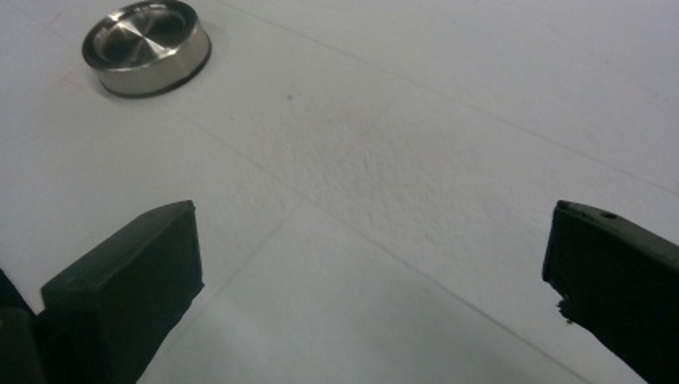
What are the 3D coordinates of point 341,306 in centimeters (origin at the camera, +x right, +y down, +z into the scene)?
(0.2, 4.6, 14.1)

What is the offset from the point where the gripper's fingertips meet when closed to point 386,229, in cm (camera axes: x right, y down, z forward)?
(1.3, 0.8, 4.4)

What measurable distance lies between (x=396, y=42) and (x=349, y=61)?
3.4 centimetres

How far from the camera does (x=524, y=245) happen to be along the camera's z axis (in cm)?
14.9

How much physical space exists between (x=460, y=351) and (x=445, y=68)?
15.5 cm

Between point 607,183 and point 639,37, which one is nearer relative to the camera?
point 607,183

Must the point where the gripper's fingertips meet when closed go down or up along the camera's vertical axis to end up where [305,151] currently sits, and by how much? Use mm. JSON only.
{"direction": "up", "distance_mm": 30}

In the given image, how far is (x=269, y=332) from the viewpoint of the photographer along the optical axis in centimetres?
13.9

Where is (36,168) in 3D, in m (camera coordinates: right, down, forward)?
(-0.168, -0.013, 0.191)

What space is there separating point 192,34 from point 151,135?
0.067 m

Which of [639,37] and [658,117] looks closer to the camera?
[658,117]

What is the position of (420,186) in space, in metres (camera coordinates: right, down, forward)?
(0.039, -0.003, 0.167)

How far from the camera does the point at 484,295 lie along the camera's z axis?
0.139 metres

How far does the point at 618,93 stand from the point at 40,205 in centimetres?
31.2

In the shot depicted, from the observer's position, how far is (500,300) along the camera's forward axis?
5.44 inches

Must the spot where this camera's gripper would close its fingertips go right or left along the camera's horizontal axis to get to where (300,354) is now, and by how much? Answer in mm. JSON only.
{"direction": "left", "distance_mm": 24}

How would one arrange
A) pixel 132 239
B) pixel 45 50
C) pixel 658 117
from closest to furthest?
pixel 132 239
pixel 658 117
pixel 45 50

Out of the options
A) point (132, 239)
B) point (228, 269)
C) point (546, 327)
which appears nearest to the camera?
point (132, 239)

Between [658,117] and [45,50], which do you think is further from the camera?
[45,50]

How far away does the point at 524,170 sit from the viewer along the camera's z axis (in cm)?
16.7

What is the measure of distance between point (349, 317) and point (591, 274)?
0.088 meters

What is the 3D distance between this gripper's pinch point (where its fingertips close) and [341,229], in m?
0.047

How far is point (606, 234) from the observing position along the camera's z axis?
0.230 ft

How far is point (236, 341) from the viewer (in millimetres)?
138

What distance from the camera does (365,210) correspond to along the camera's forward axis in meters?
0.162

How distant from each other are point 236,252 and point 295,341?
0.157ft

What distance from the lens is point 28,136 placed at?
0.204m
